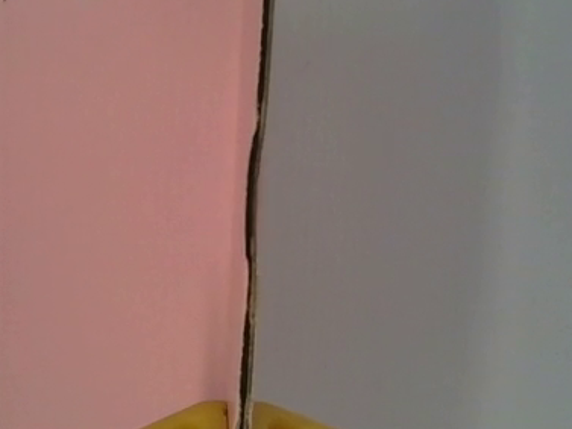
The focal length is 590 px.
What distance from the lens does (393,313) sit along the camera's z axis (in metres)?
0.298

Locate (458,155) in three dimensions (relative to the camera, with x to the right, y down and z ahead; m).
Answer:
(0.086, -0.030, 0.307)

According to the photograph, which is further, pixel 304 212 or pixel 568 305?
pixel 568 305

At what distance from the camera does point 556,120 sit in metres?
0.321

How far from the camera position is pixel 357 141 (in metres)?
0.293

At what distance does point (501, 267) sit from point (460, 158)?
6.0cm

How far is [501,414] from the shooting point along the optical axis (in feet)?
1.026

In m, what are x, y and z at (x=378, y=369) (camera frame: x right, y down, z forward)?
(0.044, 0.075, 0.296)

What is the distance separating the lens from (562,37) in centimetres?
32.2

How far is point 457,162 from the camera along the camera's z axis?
0.306m

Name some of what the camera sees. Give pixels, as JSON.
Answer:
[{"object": "pink sheet", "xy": [88, 220]}]

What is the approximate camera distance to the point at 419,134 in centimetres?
30.1

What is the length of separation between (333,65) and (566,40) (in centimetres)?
13.0

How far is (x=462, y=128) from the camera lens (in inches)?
12.09

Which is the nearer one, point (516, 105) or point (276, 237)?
point (276, 237)

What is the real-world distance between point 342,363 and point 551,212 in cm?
13.5

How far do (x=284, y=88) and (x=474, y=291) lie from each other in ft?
0.458
